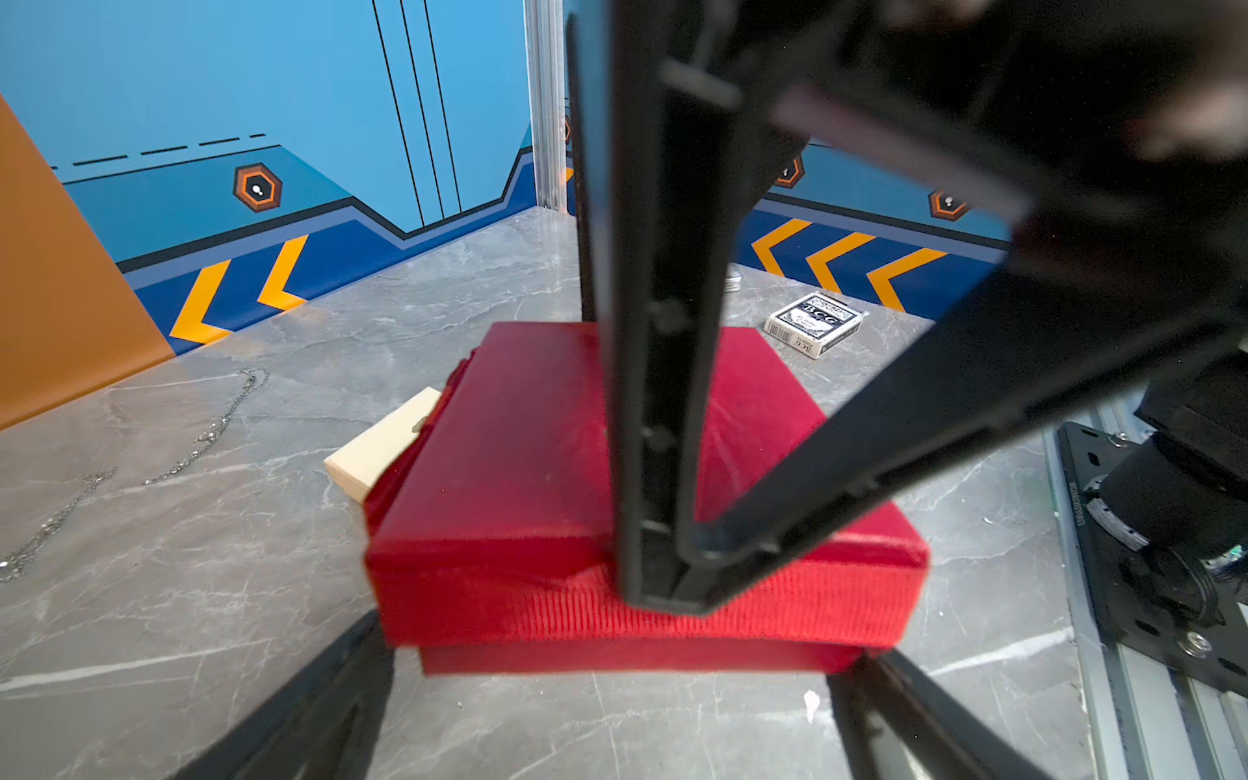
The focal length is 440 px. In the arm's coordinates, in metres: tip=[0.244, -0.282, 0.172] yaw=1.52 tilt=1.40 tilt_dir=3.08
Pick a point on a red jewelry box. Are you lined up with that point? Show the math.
Red jewelry box: pixel (491, 559)
Going straight down, the gripper lands: below the picture
Error right in the picture ≈ -0.020 m
Error up in the picture ≈ -0.009 m, ignoring height (the point only appears above the landing spot because of the viewpoint)
Picture right, in the arm's axes = (cos(yaw), sin(yaw)) = (cos(1.52), sin(1.52)) = (0.051, 0.999)
Picture up, in the arm's axes = (-sin(yaw), cos(yaw)) = (-0.999, 0.051)
Move = error right × picture right + error up × picture up = -0.020 × (0.051, 0.999) + (-0.009) × (-0.999, 0.051) = (0.008, -0.020) m
New position = tip + move = (0.244, -0.282) + (0.008, -0.020) = (0.252, -0.302) m
Length of the move = √(0.008² + (-0.020)²) = 0.022 m
Lined up (within 0.02 m)? 0.022 ≥ 0.02, so no
